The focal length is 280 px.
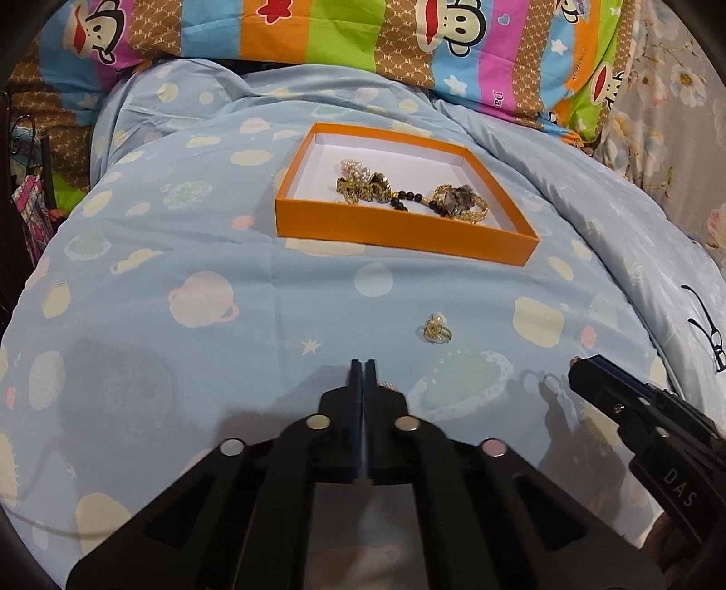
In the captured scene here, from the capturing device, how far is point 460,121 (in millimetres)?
475

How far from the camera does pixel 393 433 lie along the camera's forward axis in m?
0.08

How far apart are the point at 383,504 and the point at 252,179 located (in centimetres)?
27.6

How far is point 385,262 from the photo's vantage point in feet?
0.58

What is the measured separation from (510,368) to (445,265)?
81mm

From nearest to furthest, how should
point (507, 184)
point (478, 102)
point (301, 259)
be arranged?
1. point (301, 259)
2. point (507, 184)
3. point (478, 102)

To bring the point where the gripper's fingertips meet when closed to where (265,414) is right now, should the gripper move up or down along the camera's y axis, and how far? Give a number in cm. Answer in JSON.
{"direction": "down", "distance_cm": 2.0}

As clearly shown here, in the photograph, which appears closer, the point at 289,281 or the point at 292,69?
the point at 289,281

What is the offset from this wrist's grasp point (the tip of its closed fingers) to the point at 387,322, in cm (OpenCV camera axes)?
(1.4, -1.9, 2.5)

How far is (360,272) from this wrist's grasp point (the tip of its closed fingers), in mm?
64

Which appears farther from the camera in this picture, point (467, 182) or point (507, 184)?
point (507, 184)

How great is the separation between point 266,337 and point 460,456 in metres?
0.11

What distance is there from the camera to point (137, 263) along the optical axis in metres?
0.15

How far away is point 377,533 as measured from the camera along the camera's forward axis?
0.09m

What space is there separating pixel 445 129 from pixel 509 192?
0.578ft

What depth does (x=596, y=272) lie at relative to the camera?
0.24m

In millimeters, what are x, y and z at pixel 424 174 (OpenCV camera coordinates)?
(72, -141, 300)

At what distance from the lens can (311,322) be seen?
0.15 m

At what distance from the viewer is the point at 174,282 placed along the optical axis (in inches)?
5.93

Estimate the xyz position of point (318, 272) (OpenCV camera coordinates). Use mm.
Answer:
(-28, -14, 171)

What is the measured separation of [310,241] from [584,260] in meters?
0.30

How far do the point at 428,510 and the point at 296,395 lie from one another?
0.292ft

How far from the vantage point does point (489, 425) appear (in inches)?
4.84

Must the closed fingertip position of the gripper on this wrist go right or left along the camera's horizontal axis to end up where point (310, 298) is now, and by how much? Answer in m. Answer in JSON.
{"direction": "left", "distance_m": 0.030}

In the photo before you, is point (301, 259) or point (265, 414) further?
point (301, 259)

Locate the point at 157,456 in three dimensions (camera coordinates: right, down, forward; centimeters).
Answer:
(-9.6, 7.5, 8.7)

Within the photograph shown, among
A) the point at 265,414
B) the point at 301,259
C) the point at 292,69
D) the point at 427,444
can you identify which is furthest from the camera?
the point at 292,69
